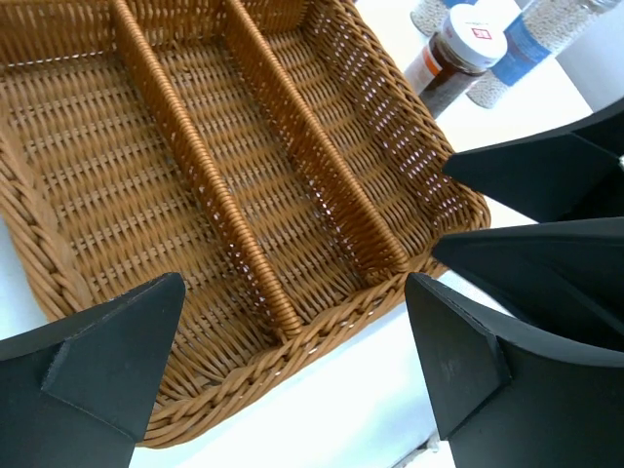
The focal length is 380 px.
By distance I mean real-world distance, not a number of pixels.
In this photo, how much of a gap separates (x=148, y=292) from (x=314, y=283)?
174 millimetres

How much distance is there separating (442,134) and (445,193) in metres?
0.048

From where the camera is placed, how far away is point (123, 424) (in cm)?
10.4

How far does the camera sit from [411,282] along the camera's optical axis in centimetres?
14.1

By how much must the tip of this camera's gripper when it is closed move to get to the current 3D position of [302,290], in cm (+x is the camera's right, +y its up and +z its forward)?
(0.3, -2.1, 13.1)

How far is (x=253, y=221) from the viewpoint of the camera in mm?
285

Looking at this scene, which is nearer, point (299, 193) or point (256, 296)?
point (256, 296)

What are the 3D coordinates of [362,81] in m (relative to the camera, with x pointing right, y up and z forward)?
(0.051, 0.141, 0.338)

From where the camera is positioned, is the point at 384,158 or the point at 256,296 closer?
the point at 256,296

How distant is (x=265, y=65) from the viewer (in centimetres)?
28.8

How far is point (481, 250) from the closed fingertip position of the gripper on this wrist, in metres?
0.077

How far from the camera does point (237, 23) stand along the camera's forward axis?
29.6cm

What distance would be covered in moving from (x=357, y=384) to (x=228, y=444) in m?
0.097

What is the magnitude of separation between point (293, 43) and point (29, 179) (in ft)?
0.858

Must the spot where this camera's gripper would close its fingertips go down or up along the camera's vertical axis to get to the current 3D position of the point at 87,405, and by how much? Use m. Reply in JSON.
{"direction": "down", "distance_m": 0.022}

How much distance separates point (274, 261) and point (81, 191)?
138mm

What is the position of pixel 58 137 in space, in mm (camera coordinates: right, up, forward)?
(-167, 69, 256)

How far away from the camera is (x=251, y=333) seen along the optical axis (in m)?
0.253

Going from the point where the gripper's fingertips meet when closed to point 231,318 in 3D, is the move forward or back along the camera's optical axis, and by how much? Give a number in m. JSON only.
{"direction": "forward", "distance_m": 0.104}

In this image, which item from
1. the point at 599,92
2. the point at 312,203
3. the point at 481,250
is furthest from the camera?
the point at 599,92

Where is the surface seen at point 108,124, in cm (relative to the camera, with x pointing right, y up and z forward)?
(-14.2, 8.3, 27.2)

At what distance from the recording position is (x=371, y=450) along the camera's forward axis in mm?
261

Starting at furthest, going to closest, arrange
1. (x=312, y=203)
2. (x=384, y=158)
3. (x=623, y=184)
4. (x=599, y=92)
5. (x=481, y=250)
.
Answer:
(x=599, y=92) > (x=384, y=158) > (x=312, y=203) > (x=623, y=184) > (x=481, y=250)

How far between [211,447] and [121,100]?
0.250 meters

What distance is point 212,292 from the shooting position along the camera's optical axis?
0.838 ft

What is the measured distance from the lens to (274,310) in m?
0.217
